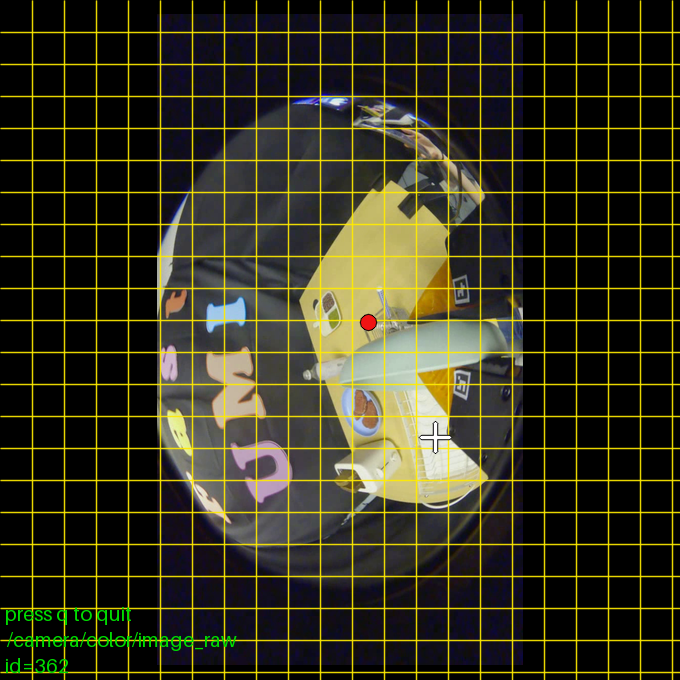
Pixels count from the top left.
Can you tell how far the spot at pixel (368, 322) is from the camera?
40.9cm

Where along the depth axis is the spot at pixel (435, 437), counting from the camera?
32.8cm

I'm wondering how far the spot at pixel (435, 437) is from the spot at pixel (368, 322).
38.5cm

